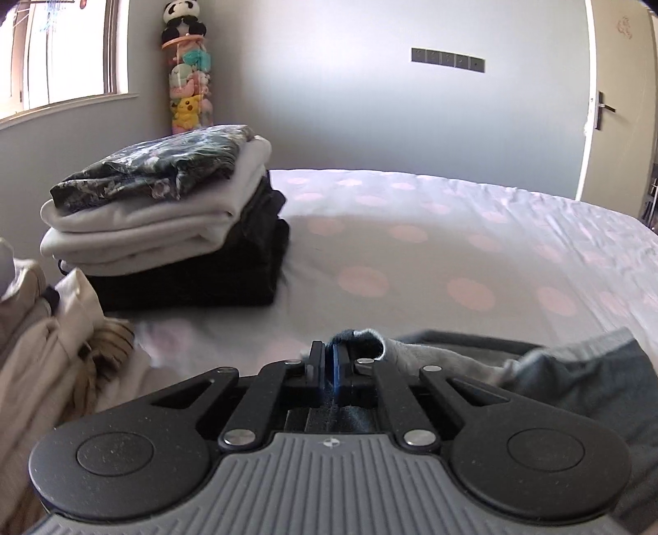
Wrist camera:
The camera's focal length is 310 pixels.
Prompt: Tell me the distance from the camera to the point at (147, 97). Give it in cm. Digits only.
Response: 126

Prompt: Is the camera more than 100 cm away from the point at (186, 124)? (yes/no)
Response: Yes.

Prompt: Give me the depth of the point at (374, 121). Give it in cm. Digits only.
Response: 157

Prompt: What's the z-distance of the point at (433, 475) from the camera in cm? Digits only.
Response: 5

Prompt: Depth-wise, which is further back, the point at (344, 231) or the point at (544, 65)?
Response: point at (544, 65)

